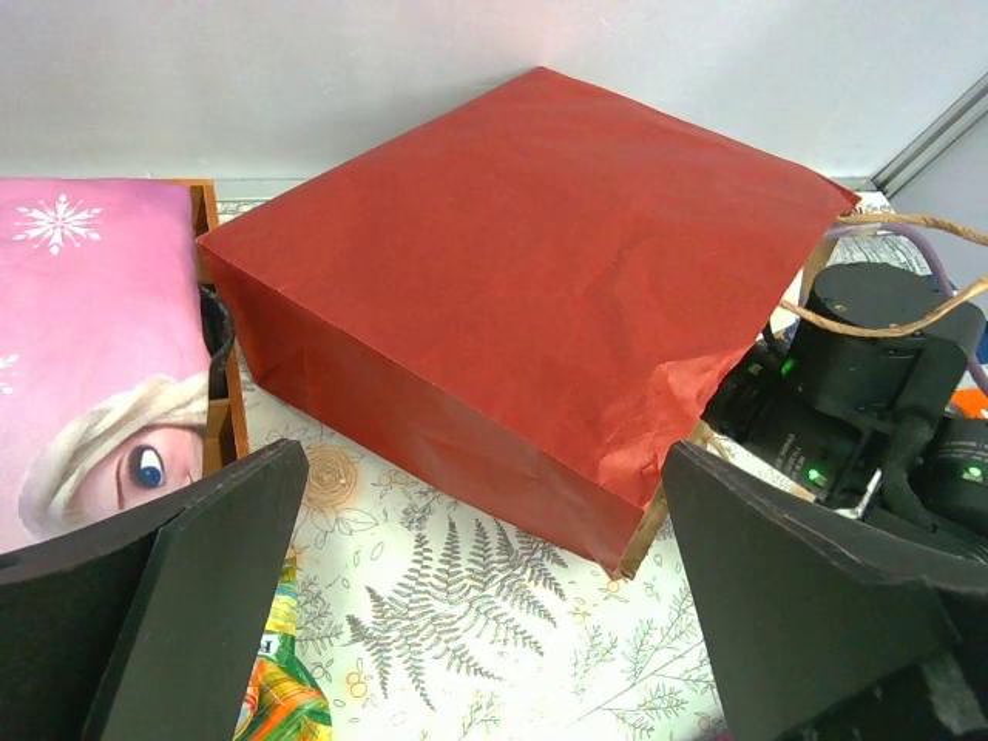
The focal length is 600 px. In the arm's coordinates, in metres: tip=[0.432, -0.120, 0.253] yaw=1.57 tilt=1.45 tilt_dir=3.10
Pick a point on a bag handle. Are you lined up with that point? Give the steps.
Bag handle: at (808, 315)
Going straight down, the gripper lands at: (366, 627)
Error right in the image ≈ 0.158 m
Error up in the image ≈ 0.102 m
Image right, in the arm's axes = (cos(yaw), sin(yaw)) = (cos(1.57), sin(1.57)) = (0.001, 1.000)
Image up, in the arm's axes = (-sin(yaw), cos(yaw)) = (-1.000, 0.001)
Move = error right × image right + error up × image up = 0.158 × (0.001, 1.000) + 0.102 × (-1.000, 0.001) = (-0.102, 0.158) m
Target = tip + move = (0.432, -0.120) + (-0.102, 0.158) = (0.330, 0.038) m
Distance to move = √((-0.102)² + 0.158²) = 0.188 m
Lined up (within 0.02 m)? 0.188 ≥ 0.02, so no
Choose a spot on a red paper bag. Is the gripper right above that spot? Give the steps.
Red paper bag: at (516, 297)
Going straight down, the gripper lands at: (366, 627)
Error right in the image ≈ 0.037 m
Error up in the image ≈ 0.121 m
Image right, in the arm's axes = (cos(yaw), sin(yaw)) = (cos(1.57), sin(1.57)) = (0.001, 1.000)
Image up, in the arm's axes = (-sin(yaw), cos(yaw)) = (-1.000, 0.001)
Move = error right × image right + error up × image up = 0.037 × (0.001, 1.000) + 0.121 × (-1.000, 0.001) = (-0.121, 0.037) m
Target = tip + move = (0.432, -0.120) + (-0.121, 0.037) = (0.311, -0.083) m
Distance to move = √((-0.121)² + 0.037²) = 0.127 m
Lined up (within 0.02 m)? 0.127 ≥ 0.02, so no
